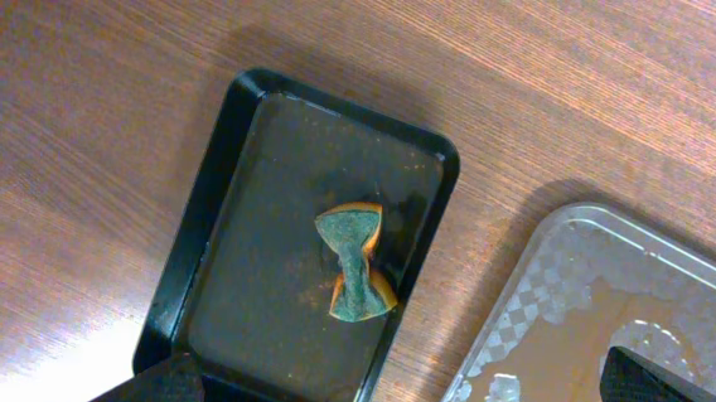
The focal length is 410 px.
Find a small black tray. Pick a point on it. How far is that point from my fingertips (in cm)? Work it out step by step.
Where the fingertips would meet: pixel (401, 372), depth ≈ 9.5 cm
Small black tray: pixel (306, 155), depth ≈ 35.0 cm
Forward = object depth - fingertip depth = 35.0 - 9.5 = 25.5 cm
Right of the fingertips ≈ -8.3 cm
Down from the fingertips ≈ -9.5 cm
Distance = √(forward² + right² + down²) = √(25.5² + (-8.3)² + (-9.5)²) = 28.4 cm
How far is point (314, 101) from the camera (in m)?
0.34
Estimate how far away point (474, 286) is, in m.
0.35
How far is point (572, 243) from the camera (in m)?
0.35
